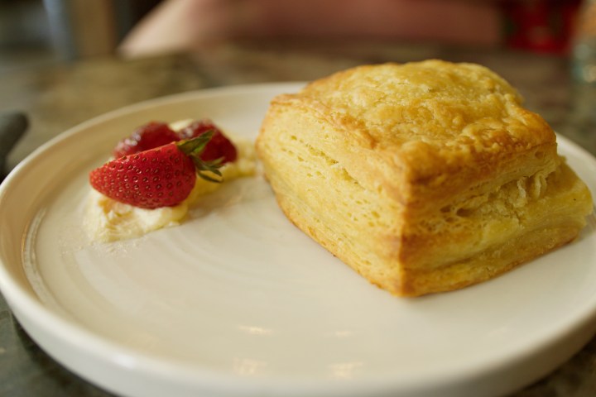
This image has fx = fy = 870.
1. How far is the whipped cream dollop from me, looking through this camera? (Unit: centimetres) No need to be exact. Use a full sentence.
The distance from the camera to the whipped cream dollop is 26 centimetres.
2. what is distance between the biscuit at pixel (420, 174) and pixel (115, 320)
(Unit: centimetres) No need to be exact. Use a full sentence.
A straight line from the biscuit at pixel (420, 174) to pixel (115, 320) would be 9 centimetres long.
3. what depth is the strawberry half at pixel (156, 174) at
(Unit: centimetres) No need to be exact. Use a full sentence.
The distance from the camera to the strawberry half at pixel (156, 174) is 26 centimetres.
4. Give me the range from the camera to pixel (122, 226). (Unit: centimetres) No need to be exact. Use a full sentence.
The range from the camera to pixel (122, 226) is 26 centimetres.
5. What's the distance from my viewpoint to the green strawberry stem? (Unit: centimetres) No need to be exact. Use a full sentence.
The distance between the lens and the green strawberry stem is 27 centimetres.
